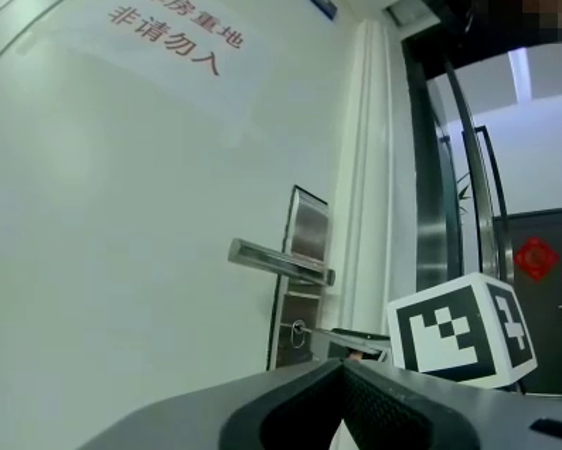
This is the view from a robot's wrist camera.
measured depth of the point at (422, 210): 519 mm
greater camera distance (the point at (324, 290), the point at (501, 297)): the point at (324, 290)
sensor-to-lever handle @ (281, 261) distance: 206 mm
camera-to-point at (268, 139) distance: 304 mm
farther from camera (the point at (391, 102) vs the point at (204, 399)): the point at (391, 102)
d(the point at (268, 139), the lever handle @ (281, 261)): 185 mm
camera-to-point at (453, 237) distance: 494 mm
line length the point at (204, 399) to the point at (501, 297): 162 mm
